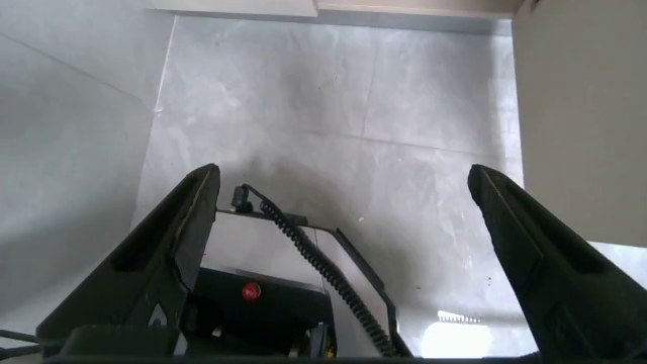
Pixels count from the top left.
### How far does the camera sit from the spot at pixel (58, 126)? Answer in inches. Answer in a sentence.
The spot at pixel (58, 126) sits about 25.4 inches away.

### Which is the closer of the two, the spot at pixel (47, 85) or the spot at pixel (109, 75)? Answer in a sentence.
That would be the spot at pixel (47, 85).

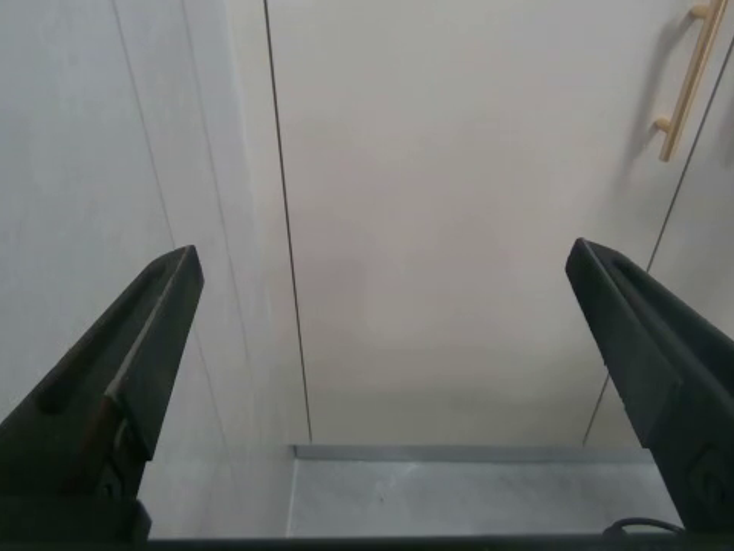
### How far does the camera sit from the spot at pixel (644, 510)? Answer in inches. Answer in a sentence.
The spot at pixel (644, 510) sits about 31.6 inches away.

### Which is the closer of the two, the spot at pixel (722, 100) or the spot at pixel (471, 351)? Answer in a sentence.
That would be the spot at pixel (722, 100).

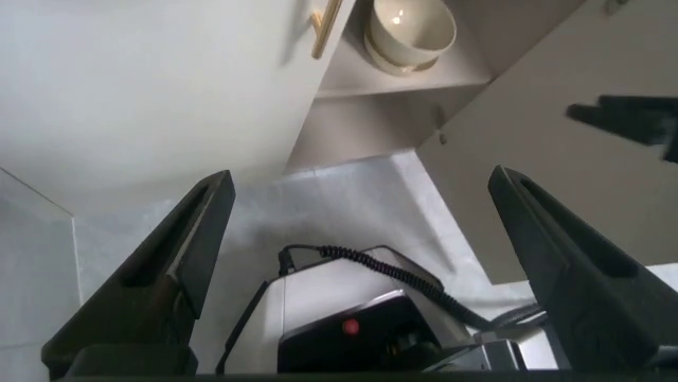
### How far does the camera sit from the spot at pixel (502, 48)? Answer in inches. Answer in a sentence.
The spot at pixel (502, 48) sits about 24.7 inches away.

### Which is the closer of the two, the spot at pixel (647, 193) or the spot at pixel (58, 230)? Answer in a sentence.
That would be the spot at pixel (647, 193).

